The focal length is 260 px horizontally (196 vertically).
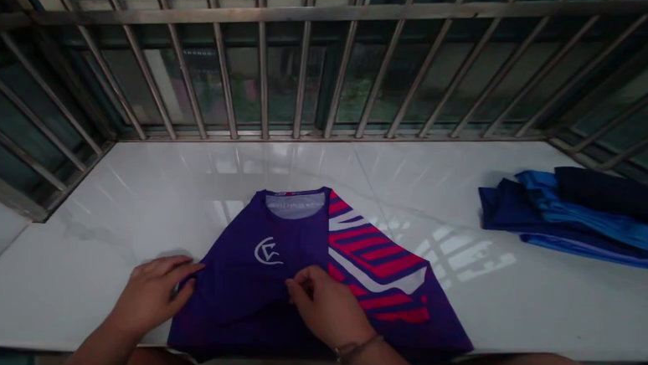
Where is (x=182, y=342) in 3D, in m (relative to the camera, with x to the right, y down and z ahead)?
(-0.223, 0.337, 0.375)

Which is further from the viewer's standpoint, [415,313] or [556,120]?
[556,120]

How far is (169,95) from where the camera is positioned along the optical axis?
183.8 cm

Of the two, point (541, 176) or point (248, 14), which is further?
point (541, 176)

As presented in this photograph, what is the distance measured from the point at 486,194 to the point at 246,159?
0.713 metres

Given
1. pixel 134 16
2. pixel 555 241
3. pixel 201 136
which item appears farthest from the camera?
pixel 201 136

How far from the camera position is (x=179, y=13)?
471 millimetres

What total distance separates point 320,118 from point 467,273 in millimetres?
1465

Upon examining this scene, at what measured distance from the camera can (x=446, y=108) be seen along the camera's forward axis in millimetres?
848

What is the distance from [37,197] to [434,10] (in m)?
1.037

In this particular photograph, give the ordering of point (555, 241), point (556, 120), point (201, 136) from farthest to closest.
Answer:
point (556, 120) > point (201, 136) > point (555, 241)

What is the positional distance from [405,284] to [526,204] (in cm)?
36.9

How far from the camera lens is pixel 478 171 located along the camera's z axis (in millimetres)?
1147

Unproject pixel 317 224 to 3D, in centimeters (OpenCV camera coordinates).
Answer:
(-1.9, 12.4, 59.0)

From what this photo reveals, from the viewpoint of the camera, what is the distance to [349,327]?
1.130 ft

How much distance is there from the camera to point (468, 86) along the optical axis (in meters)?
0.790

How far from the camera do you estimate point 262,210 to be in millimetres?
595

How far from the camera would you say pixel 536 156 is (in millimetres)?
1015

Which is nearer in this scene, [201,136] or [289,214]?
[289,214]

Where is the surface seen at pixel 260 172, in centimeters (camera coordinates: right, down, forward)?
(-25.5, -5.1, 99.4)

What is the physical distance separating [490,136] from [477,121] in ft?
0.352

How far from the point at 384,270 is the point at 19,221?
0.774 m

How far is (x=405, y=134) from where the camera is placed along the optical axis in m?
0.928
